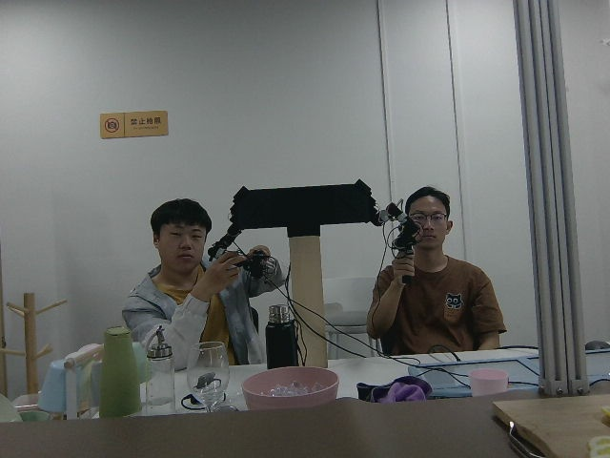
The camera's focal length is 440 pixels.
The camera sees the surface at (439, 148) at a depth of two hundred sixty-seven centimetres.
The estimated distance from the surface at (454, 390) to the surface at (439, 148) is one hundred ninety-six centimetres.
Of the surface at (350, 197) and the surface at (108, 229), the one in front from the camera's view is the surface at (350, 197).
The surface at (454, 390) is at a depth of ninety-seven centimetres.
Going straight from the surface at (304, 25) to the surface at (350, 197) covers one hundred eighty centimetres.
